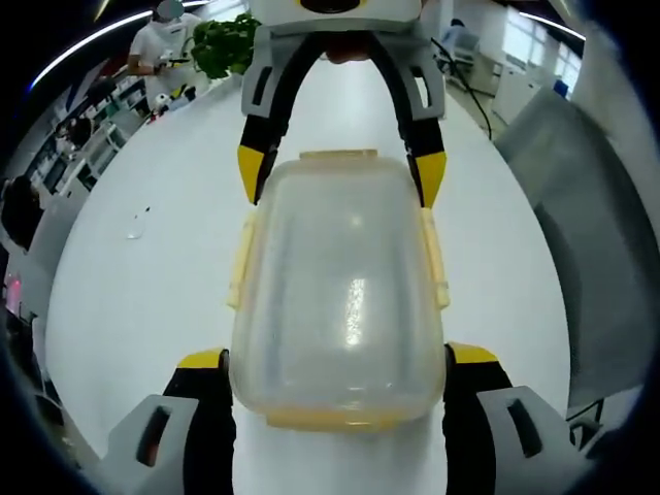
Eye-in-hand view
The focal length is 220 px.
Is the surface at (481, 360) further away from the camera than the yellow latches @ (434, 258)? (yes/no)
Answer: No.
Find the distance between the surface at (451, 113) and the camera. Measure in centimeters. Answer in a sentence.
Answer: The estimated depth of the surface at (451, 113) from the camera is 33.5 centimeters.
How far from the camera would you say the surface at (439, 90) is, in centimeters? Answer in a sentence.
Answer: The surface at (439, 90) lies at roughly 9.2 centimeters from the camera.
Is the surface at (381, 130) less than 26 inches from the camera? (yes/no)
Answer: Yes.
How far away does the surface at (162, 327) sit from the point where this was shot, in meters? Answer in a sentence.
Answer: The range from the camera to the surface at (162, 327) is 0.169 meters.
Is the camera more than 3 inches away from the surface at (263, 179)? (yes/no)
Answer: Yes.
